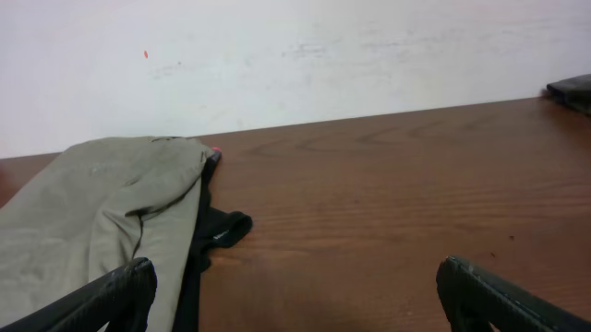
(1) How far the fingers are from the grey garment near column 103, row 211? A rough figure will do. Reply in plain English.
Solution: I'd put it at 0.28 m.
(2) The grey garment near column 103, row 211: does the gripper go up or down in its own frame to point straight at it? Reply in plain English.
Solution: Move the gripper down.
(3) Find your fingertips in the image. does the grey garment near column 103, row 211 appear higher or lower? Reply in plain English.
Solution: The grey garment near column 103, row 211 is higher in the image.
